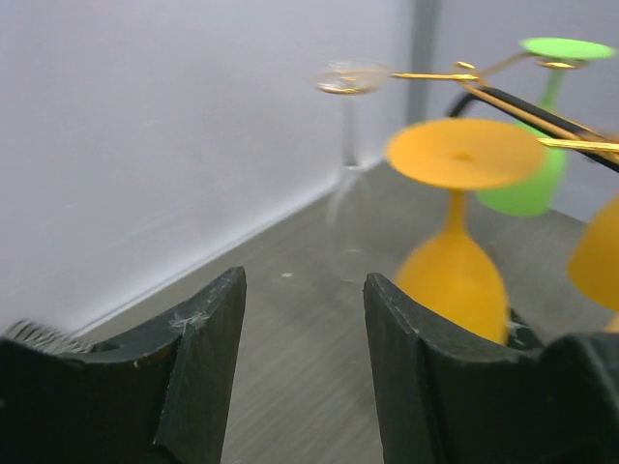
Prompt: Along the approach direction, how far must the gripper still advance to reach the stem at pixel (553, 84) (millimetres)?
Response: 270mm

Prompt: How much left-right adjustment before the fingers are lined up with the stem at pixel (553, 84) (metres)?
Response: right by 0.243m

